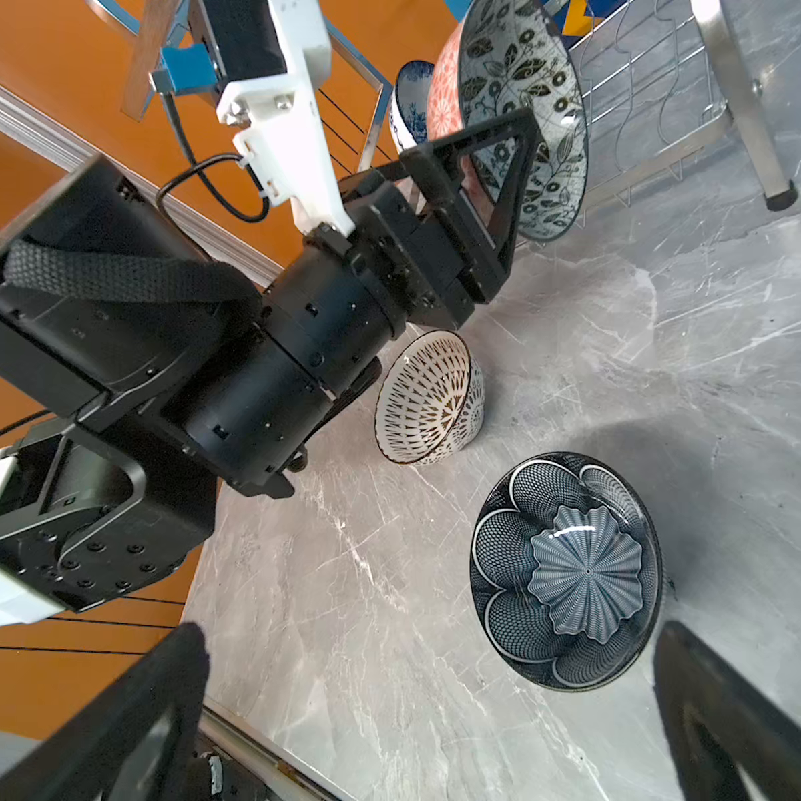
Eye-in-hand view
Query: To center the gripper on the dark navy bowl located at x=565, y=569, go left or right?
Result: right
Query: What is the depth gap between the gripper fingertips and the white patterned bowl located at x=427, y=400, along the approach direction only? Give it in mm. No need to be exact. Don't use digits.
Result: three hundred twenty-four millimetres
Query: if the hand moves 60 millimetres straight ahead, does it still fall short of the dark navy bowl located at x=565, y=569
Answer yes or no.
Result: yes
